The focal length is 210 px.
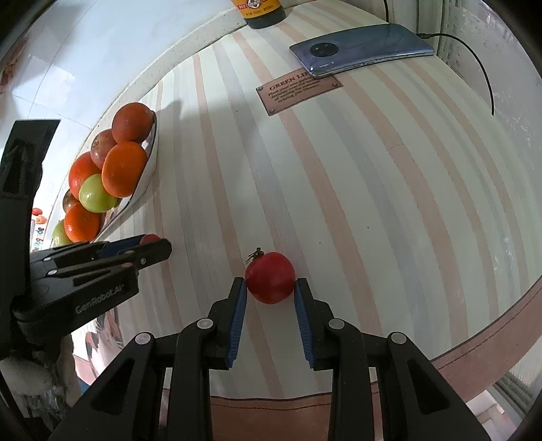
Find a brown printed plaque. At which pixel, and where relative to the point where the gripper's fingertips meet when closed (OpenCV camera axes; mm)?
(298, 91), offset (25, -163, 31)

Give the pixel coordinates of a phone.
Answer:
(362, 49)

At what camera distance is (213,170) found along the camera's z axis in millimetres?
179

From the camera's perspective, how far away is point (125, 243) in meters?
0.15

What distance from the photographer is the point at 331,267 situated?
0.13 meters

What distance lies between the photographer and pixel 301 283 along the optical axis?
11.2cm

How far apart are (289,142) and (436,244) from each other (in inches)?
5.19

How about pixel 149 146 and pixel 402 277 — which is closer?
pixel 402 277

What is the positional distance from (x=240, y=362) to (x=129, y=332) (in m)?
0.17

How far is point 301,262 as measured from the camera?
13.8cm

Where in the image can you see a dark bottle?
(261,10)

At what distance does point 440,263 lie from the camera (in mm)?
102

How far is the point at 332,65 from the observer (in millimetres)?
145

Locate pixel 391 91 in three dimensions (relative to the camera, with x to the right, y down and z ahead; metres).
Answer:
(0.104, -0.119, 0.128)

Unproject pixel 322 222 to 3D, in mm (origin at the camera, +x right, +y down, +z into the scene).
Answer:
(35, -6, 137)

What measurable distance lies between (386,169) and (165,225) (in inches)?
7.91

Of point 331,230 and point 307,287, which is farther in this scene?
point 331,230

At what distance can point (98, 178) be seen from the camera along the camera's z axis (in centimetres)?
19.2

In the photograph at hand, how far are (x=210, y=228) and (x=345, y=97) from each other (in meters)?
0.16

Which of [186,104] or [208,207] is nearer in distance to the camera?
[208,207]
